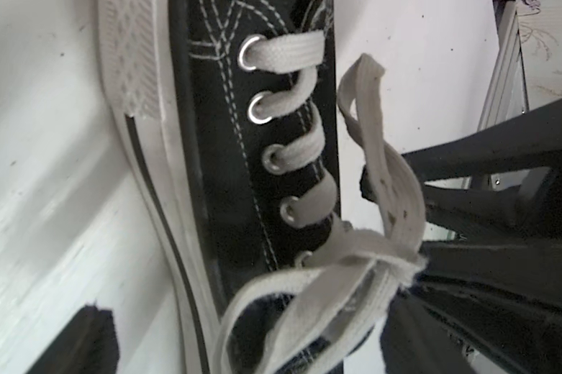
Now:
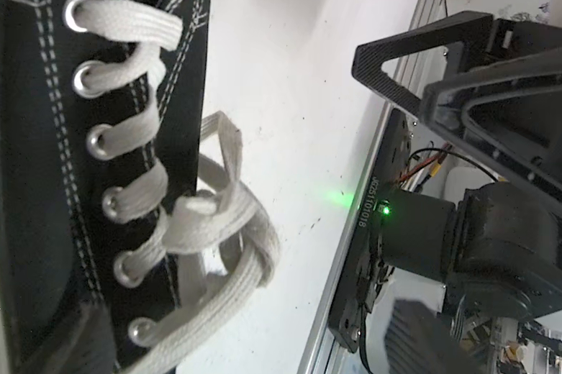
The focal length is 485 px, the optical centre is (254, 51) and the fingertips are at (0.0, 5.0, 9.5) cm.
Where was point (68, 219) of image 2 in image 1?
[254, 227]
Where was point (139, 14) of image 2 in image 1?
[298, 44]
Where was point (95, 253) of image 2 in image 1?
[277, 253]
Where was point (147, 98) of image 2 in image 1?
[312, 118]
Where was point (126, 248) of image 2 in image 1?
[304, 248]
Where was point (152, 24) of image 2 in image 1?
[308, 49]
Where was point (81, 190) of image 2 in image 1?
[261, 201]
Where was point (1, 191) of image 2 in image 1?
[207, 218]
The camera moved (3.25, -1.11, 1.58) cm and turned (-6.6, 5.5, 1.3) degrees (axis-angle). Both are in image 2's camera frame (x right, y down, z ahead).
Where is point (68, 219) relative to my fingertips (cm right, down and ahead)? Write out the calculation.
Match in image 1: (254, 227)
Lens distortion: small
Corrected for the turn = (254, 227) rotated by (6.6, -5.5, -1.3) degrees = (211, 167)
Disparity in x = 211 − 68 = 143 px
Pixels from centre = 211 − 254 = -43 px
Depth = (focal length × move right − pixels from centre × move ahead) / disparity = (485 × 3.25 − (-43) × 1.58) / 143 = (1576.25 − (-67.94)) / 143 = 1644.19 / 143 = 11.5 cm
Right of the camera ≈ -4.4 cm
Down from the camera ≈ 3.7 cm
From the fingertips = (right, down, depth) − fingertips = (-4.4, 3.7, 11.5) − (0.0, 5.0, 9.5) = (-4.4, -1.3, 2.0) cm
Between the fingers? no
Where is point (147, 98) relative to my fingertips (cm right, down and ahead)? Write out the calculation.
Match in image 1: (312, 118)
Lens distortion: small
Corrected for the turn = (312, 118) rotated by (6.6, -5.5, -1.3) degrees = (266, 61)
Disparity in x = 266 − 147 = 119 px
Pixels from centre = 266 − 254 = 12 px
Depth = (focal length × move right − pixels from centre × move ahead) / disparity = (485 × 3.25 − 12 × 1.58) / 119 = (1576.25 − 18.96) / 119 = 1557.29 / 119 = 13.1 cm
Right of the camera = (x − centre x) × depth / focal length = (147 − 254) × 13.1 / 485 = -2.9 cm
Down from the camera = (y − centre y) × depth / focal length = (98 − 51) × 13.1 / 485 = 1.3 cm
From the fingertips = (right, down, depth) − fingertips = (-2.9, 1.3, 13.1) − (0.0, 5.0, 9.5) = (-2.9, -3.7, 3.6) cm
Between the fingers? no
